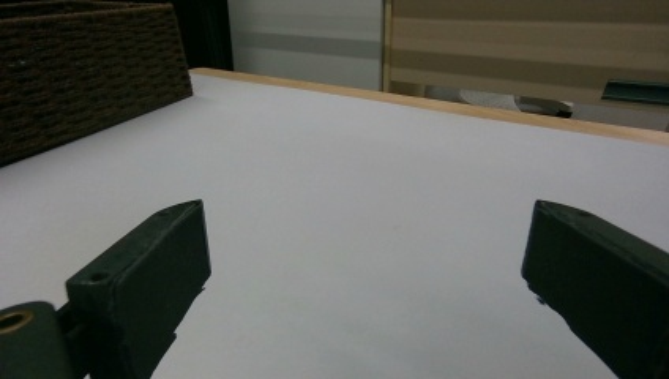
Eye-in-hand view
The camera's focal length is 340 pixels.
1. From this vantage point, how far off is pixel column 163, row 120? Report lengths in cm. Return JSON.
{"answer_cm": 42.5}
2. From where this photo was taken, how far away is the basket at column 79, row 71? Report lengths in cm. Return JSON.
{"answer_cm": 37.0}
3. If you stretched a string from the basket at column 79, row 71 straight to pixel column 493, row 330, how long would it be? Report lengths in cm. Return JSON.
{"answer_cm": 45.3}
